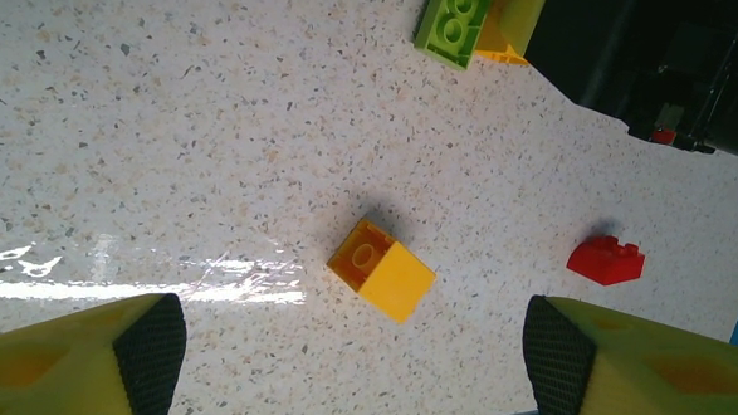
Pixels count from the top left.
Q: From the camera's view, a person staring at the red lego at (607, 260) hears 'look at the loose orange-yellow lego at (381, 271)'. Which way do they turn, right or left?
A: Left
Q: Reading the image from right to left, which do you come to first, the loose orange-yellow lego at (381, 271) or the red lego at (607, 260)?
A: The red lego
